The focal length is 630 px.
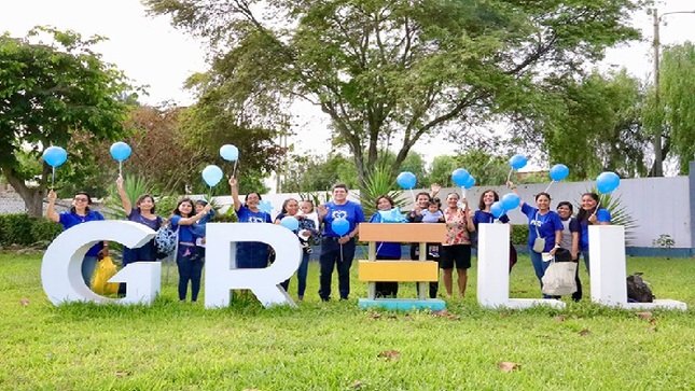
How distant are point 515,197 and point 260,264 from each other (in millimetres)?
3042

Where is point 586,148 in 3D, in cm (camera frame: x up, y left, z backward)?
(158, -798, -2092)

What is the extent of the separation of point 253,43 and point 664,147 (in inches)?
579

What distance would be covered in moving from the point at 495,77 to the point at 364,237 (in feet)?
30.9

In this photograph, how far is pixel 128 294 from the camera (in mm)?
6578

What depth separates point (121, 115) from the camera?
635 inches

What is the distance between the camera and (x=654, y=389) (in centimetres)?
379

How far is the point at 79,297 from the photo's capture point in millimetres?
6559

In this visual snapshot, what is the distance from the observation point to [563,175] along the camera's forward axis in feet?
25.2

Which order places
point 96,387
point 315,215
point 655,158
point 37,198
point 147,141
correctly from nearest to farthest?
point 96,387 < point 315,215 < point 37,198 < point 655,158 < point 147,141

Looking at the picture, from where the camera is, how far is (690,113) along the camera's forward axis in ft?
63.9

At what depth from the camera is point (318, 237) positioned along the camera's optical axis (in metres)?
7.58

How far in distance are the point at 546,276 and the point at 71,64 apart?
13.0 metres

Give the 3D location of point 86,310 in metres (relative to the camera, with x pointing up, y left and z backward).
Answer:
(-1.15, 2.60, -6.25)

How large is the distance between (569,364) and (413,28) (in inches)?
542

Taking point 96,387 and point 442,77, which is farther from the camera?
point 442,77

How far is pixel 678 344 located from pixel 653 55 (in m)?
18.2

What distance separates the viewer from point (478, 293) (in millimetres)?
6949

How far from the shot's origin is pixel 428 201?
7.80m

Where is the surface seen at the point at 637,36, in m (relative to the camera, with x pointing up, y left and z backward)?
(4.19, -7.62, -16.48)

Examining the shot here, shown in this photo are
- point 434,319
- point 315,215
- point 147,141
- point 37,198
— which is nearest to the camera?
point 434,319

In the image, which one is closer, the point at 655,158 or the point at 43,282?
the point at 43,282

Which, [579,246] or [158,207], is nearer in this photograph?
[579,246]
